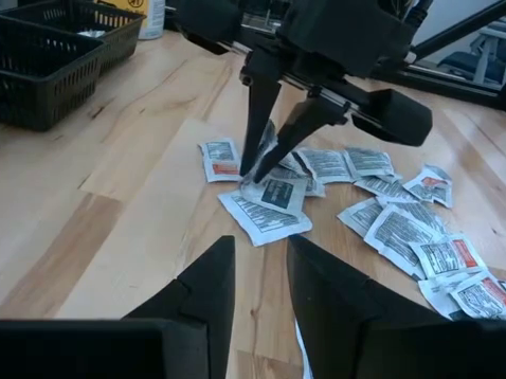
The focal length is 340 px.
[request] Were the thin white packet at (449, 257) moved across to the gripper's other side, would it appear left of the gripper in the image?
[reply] Yes
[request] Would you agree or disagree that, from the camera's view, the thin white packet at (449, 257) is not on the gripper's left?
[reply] Agree
